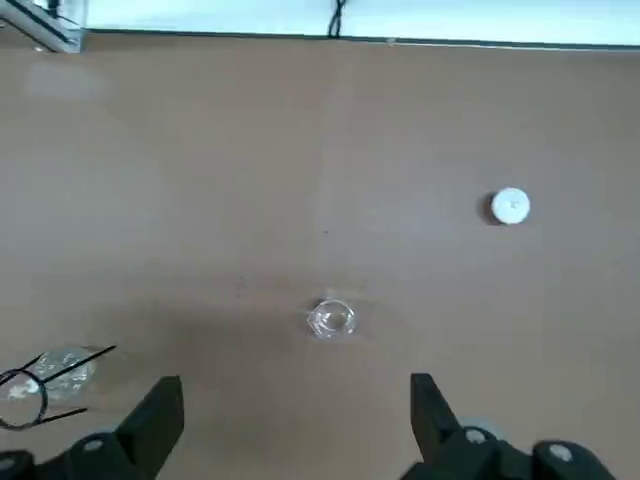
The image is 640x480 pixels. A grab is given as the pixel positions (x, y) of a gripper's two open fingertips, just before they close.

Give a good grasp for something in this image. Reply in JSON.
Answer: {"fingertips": [[327, 292], [335, 336]]}

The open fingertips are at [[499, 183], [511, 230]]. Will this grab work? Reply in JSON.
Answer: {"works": true}

